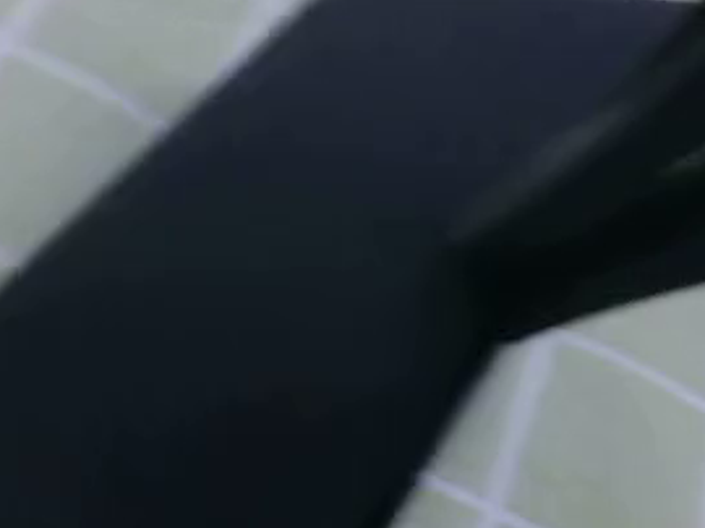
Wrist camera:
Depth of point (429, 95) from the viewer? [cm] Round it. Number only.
25

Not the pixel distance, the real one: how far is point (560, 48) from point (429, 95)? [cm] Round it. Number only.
3

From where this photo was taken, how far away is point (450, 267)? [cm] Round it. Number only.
22

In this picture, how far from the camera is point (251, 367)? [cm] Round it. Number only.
20

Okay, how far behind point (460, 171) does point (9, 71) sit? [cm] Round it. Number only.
5

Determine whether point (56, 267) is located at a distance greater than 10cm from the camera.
yes

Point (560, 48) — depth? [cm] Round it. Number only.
26

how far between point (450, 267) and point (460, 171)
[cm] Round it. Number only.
2

